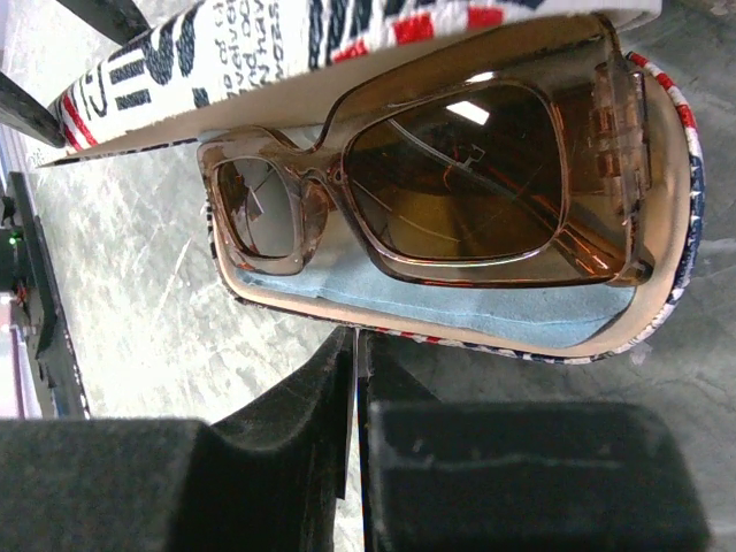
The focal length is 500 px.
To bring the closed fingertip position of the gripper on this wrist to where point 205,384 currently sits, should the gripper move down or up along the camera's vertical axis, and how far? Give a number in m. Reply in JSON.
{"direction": "down", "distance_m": 0.034}

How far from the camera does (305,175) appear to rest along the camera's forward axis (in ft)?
0.392

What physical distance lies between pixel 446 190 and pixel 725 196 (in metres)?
0.050

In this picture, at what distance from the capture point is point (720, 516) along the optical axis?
0.091 metres

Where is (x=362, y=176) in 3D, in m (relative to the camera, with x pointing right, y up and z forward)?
(-0.001, 0.022, 0.109)

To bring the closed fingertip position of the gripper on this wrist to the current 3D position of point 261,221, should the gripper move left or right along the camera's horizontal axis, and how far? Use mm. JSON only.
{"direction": "left", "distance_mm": 26}

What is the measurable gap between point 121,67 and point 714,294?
10.8cm

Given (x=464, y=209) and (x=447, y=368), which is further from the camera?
(x=447, y=368)

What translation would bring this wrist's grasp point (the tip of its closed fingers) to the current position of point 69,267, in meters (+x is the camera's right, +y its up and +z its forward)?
(-0.241, 0.025, 0.260)

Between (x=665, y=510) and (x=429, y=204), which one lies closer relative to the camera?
(x=665, y=510)

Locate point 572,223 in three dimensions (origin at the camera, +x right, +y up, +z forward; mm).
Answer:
(35, 9, 85)

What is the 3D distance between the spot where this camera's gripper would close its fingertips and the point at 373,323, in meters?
0.030

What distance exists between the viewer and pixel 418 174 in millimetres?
100

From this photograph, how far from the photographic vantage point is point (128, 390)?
0.318 metres

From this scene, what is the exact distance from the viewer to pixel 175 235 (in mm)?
258

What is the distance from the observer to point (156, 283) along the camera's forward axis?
0.279 metres

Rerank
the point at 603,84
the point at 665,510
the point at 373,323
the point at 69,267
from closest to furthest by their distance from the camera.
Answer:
the point at 665,510 → the point at 603,84 → the point at 373,323 → the point at 69,267

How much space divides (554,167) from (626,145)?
0.011 m

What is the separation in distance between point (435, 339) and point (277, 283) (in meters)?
0.050

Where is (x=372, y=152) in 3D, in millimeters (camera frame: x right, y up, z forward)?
(1, 26, 105)

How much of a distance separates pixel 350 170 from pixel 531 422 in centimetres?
8.5

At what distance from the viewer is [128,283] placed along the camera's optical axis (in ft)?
1.022

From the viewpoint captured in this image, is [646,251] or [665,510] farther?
[646,251]

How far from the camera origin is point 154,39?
65mm

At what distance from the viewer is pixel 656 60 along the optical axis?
0.096m

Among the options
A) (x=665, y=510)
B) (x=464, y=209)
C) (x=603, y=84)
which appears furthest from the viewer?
(x=464, y=209)

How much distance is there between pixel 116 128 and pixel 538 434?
8.1cm
